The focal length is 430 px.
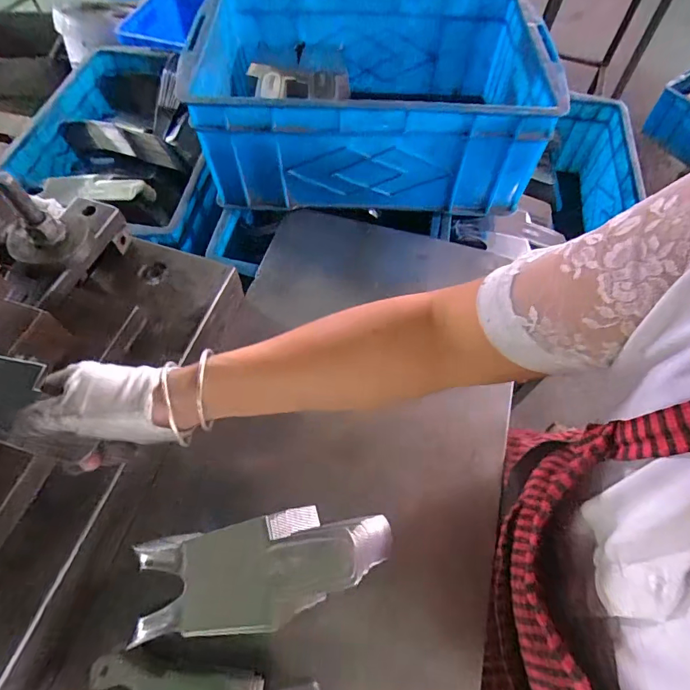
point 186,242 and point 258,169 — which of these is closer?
point 258,169

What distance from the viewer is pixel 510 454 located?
46.5cm

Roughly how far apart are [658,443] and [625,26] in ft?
6.371

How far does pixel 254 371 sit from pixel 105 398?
0.317 ft

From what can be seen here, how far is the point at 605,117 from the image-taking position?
749 millimetres

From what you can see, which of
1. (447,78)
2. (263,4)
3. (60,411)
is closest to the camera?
(60,411)

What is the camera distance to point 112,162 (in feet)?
2.540

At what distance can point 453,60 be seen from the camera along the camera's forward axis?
68.1 centimetres

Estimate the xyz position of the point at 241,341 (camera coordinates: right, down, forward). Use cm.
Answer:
(-13.0, -0.7, 54.6)

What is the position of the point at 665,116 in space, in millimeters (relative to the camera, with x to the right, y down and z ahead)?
(1047, -748, 1300)

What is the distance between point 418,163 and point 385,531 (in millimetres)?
435

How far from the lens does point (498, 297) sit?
10.46 inches

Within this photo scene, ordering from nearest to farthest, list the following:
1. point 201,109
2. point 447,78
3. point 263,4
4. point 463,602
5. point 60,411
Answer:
point 60,411 → point 463,602 → point 201,109 → point 263,4 → point 447,78

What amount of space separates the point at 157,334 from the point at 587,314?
382mm

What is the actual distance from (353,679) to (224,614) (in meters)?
0.136

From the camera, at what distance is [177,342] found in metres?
0.441

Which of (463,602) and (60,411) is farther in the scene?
(463,602)

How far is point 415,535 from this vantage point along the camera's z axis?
442 millimetres

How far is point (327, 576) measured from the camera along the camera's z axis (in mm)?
361

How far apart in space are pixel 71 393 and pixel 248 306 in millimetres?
275

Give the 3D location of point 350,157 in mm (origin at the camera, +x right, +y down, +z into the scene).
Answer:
(7, -242, 533)

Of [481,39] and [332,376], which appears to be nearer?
[332,376]

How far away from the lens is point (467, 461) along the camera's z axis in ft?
1.526
